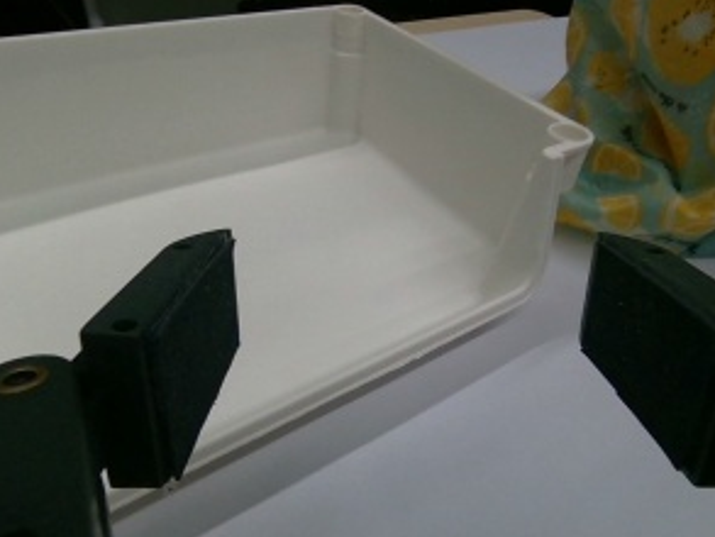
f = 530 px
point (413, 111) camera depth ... 0.307 m
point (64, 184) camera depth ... 0.290 m
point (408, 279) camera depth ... 0.262 m
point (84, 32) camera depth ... 0.260 m
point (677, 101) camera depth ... 0.238 m
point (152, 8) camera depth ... 1.564 m
